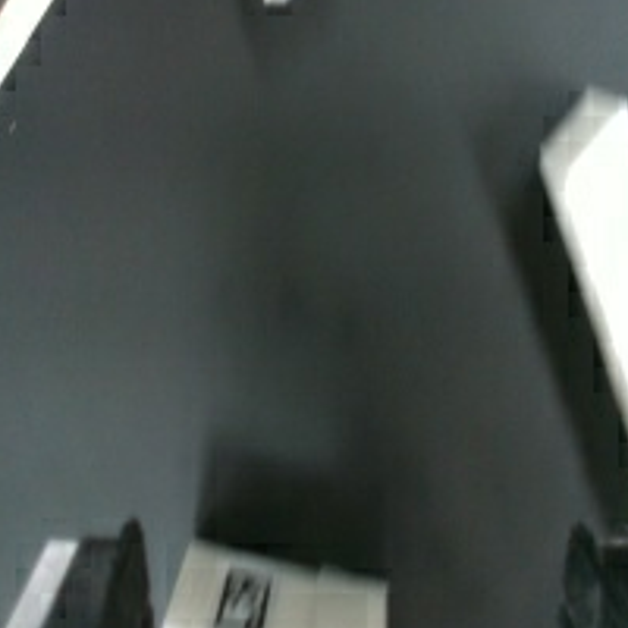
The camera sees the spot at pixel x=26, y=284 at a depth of 22.0 centimeters.
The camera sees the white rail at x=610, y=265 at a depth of 15.6 centimeters.
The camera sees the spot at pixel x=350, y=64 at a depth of 18.6 centimeters.
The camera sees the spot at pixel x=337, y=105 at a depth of 18.9 centimeters.
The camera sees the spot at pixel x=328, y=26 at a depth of 18.5 centimeters.
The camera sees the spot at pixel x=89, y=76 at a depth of 20.0 centimeters.
